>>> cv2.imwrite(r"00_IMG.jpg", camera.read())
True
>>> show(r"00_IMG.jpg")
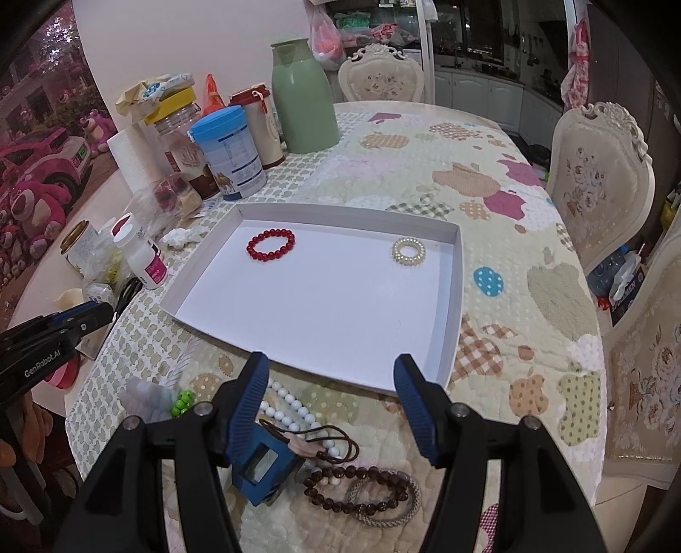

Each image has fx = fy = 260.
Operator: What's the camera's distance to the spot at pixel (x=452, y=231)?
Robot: It's 28.8 cm away.
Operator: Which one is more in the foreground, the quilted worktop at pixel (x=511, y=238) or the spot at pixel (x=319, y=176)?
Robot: That would be the quilted worktop at pixel (x=511, y=238).
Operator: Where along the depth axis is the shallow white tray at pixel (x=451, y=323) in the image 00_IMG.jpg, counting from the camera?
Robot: 22.5 cm, roughly.
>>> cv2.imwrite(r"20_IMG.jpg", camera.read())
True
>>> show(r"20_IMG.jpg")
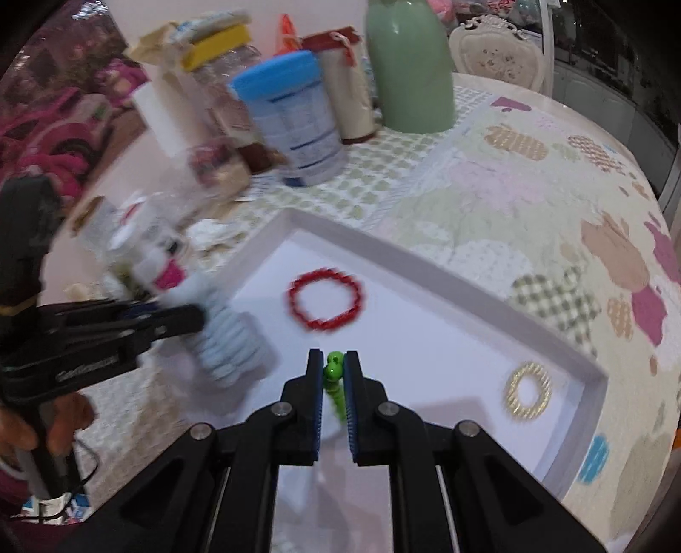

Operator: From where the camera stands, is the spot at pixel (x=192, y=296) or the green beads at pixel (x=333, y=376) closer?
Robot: Looks like the green beads at pixel (x=333, y=376).
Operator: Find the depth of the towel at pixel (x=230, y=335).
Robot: Maybe 17.8 cm.
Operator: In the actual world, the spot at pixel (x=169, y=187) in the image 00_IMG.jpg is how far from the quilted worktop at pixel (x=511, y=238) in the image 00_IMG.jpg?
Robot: Looks like 58.9 cm.
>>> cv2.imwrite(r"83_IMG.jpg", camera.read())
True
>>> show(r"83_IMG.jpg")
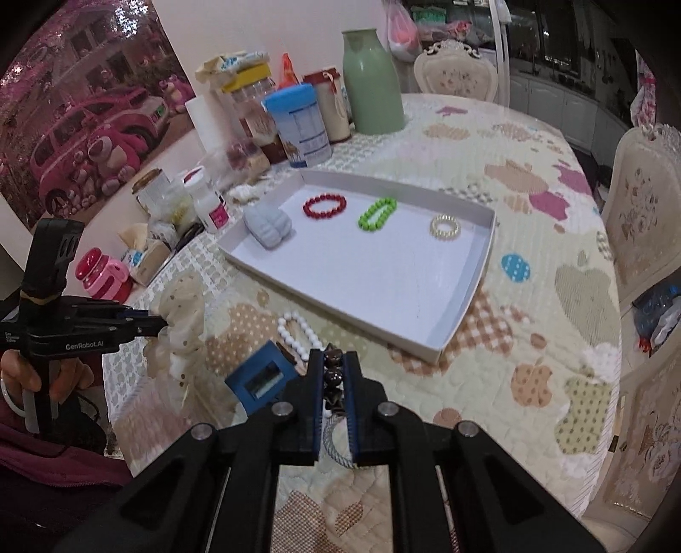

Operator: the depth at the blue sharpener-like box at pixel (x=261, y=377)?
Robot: 23.3 cm.
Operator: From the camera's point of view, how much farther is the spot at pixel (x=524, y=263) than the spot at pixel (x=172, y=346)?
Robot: It's 7.1 cm deeper.
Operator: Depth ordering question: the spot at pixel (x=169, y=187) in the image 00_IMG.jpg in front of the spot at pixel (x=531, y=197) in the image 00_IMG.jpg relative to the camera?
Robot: No
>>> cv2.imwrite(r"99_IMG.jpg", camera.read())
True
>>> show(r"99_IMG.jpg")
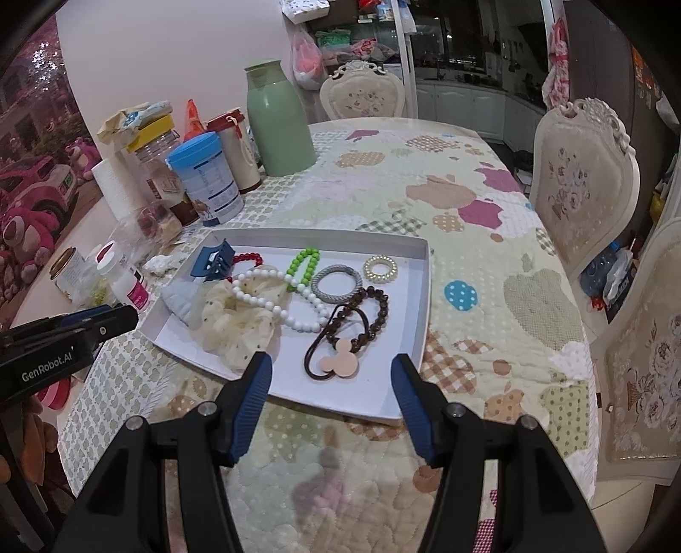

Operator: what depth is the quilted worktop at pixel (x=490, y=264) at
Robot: Its depth is about 28.6 cm.
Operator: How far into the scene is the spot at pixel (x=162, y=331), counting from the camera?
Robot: Close to 31.4 cm.
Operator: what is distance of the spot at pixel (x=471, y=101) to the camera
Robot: 209.1 cm from the camera.
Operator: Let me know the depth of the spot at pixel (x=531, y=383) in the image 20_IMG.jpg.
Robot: Around 13.9 cm.
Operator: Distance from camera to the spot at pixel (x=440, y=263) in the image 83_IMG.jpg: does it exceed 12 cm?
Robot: Yes
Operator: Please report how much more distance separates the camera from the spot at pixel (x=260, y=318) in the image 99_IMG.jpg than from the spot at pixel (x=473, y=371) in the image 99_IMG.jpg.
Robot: About 4.7 cm.
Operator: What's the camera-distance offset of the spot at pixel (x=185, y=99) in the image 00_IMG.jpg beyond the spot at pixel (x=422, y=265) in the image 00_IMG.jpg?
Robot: It's 6.6 cm deeper.
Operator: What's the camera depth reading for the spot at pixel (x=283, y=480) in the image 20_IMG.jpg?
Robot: The depth is 15.6 cm.
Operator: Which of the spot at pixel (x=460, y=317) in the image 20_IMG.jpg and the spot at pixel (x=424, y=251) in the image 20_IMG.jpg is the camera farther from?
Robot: The spot at pixel (x=424, y=251) in the image 20_IMG.jpg.
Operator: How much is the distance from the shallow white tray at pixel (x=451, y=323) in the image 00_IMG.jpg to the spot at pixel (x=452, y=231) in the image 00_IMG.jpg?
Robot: About 12.7 cm.
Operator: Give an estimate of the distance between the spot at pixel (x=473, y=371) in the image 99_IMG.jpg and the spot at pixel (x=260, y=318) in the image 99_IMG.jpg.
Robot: It's about 21.7 cm.
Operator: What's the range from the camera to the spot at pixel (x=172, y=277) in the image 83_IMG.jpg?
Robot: 39.9 cm.
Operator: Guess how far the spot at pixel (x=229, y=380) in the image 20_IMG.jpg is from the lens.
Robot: It's about 17.9 cm away.
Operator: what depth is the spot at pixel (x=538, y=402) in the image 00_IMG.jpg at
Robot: 17.2 cm or so.
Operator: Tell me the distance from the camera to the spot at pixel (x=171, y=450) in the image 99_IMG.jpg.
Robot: Roughly 6.1 cm.
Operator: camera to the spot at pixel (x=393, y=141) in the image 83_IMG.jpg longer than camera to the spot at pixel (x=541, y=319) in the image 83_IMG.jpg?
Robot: Yes
